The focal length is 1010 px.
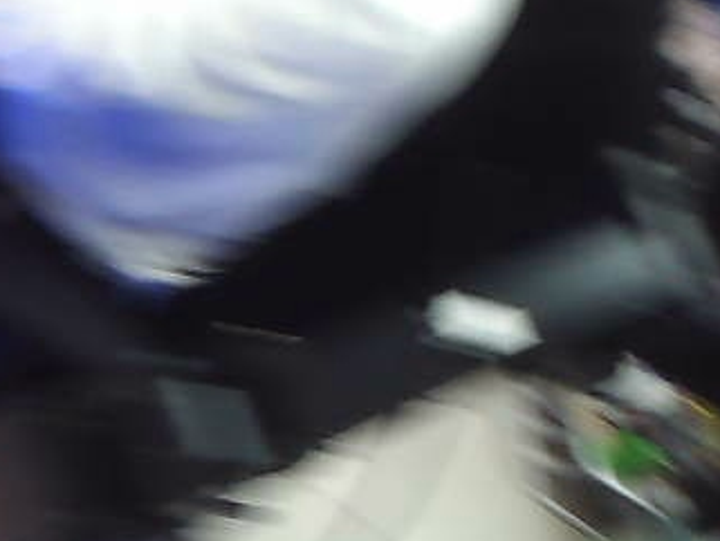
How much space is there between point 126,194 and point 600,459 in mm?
2051

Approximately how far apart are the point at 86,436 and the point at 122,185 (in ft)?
1.735

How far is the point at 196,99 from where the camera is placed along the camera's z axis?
73.9 cm

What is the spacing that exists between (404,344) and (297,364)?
4.7cm

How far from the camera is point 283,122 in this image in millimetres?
770

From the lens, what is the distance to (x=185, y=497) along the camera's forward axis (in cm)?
33.2

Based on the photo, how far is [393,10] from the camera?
27.99 inches

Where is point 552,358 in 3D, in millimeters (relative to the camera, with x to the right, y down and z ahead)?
(81, 37, 426)

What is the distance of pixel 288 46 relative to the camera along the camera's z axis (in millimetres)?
715

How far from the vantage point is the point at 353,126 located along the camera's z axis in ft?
2.579

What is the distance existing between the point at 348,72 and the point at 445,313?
374 millimetres

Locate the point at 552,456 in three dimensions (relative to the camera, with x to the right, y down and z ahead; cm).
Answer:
(50.9, 49.1, 267.3)

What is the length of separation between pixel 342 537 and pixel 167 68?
135.2 cm

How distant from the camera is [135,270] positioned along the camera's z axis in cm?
95.7

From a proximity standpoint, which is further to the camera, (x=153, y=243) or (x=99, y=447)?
(x=153, y=243)

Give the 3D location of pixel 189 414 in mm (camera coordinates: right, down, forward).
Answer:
(-56, 47, 338)

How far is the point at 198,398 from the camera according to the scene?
0.344 m

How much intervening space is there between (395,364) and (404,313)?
2.0 cm

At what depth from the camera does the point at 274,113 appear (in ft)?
2.498
